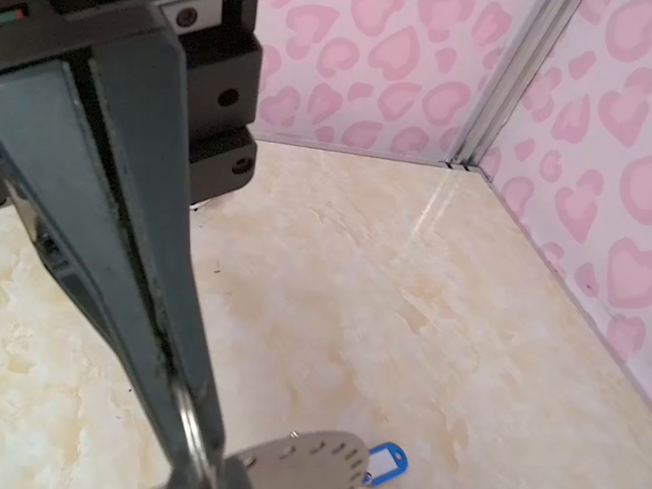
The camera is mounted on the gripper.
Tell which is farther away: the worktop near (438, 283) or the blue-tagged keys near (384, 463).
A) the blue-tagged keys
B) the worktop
B)
